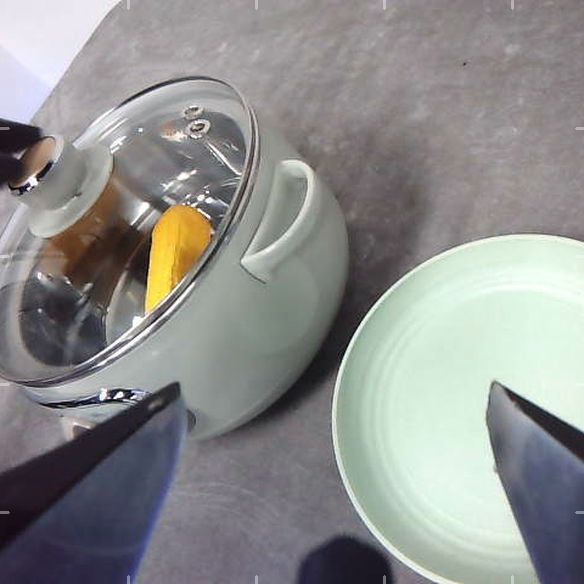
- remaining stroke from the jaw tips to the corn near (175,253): 27 cm
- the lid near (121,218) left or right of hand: left
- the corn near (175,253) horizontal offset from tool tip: left by 12 cm
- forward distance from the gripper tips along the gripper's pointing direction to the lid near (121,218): 32 cm
